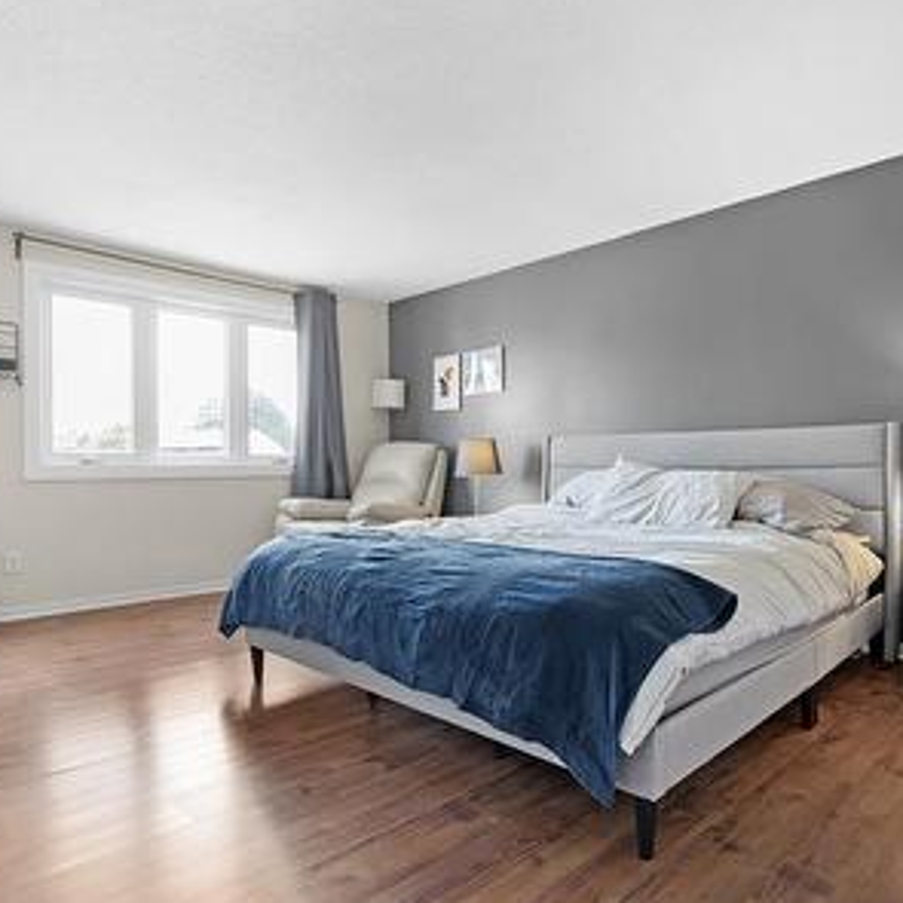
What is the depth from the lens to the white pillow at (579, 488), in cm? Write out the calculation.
Edges: (549, 504), (610, 468)
Physical span parallel to the image plane ~ 39.1 cm
Apparent span = sqrt((610 - 549)**2 + (504 - 468)**2) = 71 px
Focal length ~ 680 px
Distance from the camera = focal length * physical span / apparent span = 680 * 39.1 / 71 = 374.5 cm
